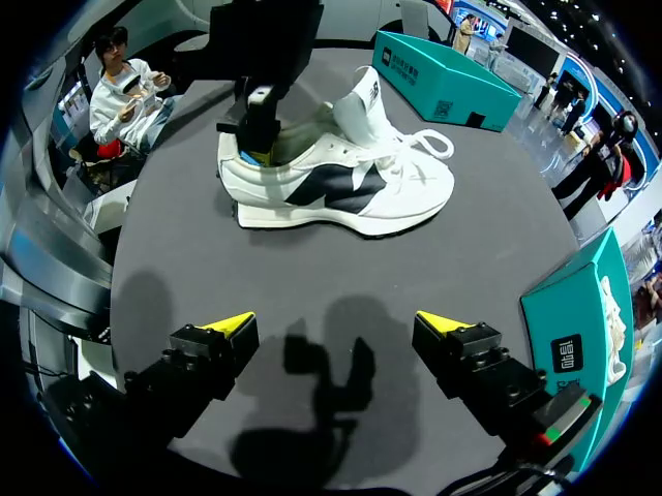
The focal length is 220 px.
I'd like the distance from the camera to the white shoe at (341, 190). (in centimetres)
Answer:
Roughly 21.9cm.
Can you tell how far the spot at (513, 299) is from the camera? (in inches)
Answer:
Somewhere near 9.2in.
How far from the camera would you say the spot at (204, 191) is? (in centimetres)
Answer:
Looks like 28.4cm.
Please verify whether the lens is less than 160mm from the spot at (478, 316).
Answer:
Nope.
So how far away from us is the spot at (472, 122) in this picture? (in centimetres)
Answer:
Looks like 41.0cm.
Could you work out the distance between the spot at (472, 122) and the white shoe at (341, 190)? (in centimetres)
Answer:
45.2cm or so.
